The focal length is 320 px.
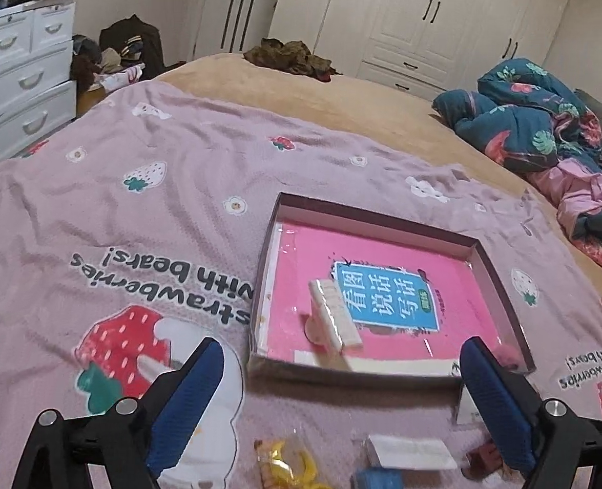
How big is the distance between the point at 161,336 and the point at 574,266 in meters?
0.760

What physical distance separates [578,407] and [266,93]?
1039mm

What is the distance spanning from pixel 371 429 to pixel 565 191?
42.52 inches

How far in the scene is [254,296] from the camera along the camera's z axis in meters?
0.264

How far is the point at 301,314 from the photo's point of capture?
30.5 centimetres

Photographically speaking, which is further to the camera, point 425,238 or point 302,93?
point 302,93

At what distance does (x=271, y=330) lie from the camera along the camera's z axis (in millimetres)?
284

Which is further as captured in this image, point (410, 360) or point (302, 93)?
point (302, 93)

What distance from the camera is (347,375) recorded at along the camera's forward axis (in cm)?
23.0

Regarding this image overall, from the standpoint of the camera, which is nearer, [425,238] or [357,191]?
[425,238]

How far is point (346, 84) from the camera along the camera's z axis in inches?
50.93

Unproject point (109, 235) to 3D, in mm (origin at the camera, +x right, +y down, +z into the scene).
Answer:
(-220, -13, 313)

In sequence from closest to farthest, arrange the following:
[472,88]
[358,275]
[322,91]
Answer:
1. [358,275]
2. [322,91]
3. [472,88]

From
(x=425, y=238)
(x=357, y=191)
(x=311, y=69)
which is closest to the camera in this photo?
(x=425, y=238)

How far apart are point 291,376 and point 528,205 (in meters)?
0.761

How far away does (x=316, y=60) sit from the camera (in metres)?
1.320

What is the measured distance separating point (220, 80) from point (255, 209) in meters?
0.736

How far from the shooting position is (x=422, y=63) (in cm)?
217.6

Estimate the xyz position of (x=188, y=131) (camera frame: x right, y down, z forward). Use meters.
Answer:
(-0.210, -0.207, 0.530)

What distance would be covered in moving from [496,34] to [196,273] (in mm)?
2961

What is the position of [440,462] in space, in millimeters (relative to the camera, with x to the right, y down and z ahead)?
(101, 166, 179)

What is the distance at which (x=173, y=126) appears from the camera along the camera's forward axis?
53.1 cm

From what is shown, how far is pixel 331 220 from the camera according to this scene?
41.1 cm
